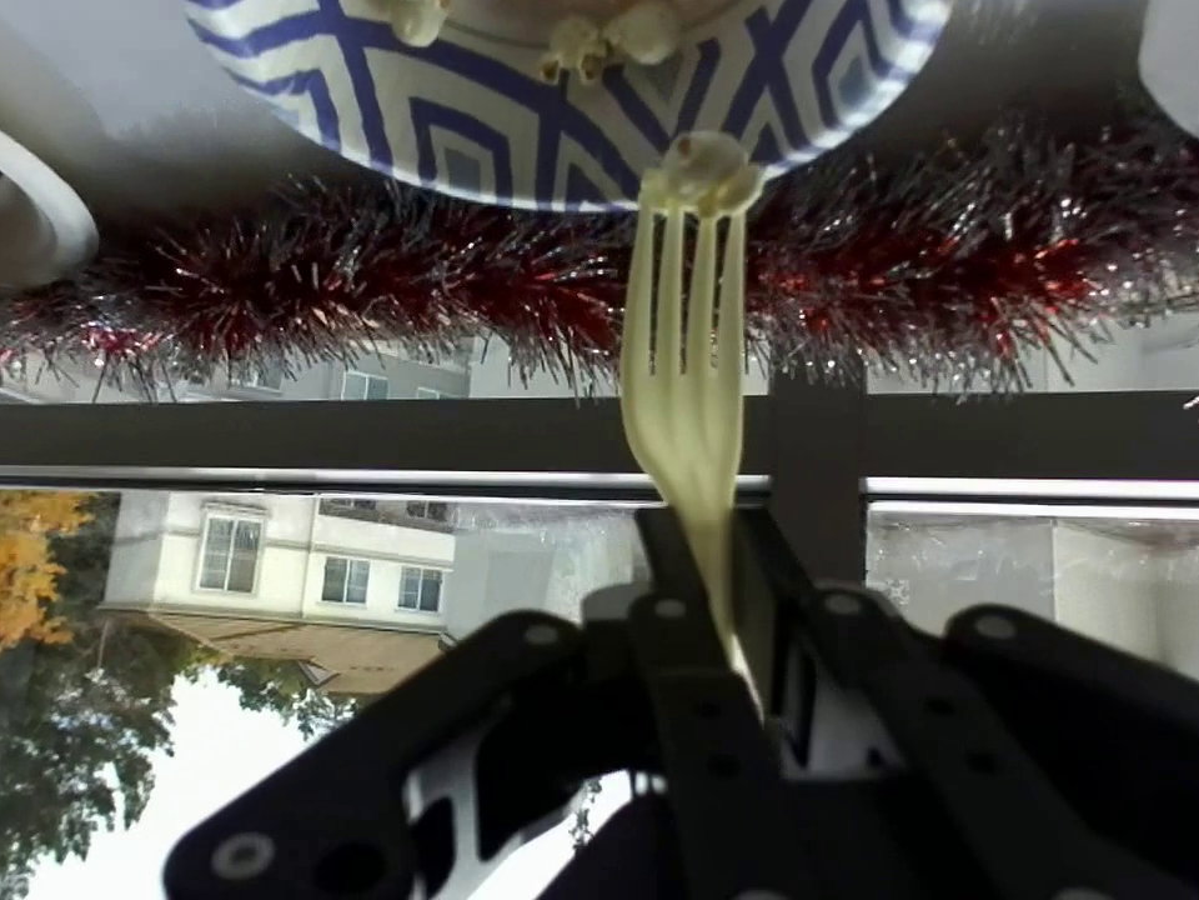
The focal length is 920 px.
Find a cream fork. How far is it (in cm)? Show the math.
Position in the image: (680, 376)
Edge pixels: (621, 397), (740, 402)
Size in pixels = √((740 − 621)² + (402 − 397)²) = 119 px
Physical size ≈ 2.3 cm
Distance = focal length × physical size / size in pixels = 920 × 2.3 / 119 = 17.8 cm
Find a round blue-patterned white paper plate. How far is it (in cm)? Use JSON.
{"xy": [441, 114], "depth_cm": 23.3}
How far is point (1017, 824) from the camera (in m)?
0.078
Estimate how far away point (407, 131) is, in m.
0.230
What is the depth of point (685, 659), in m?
0.111
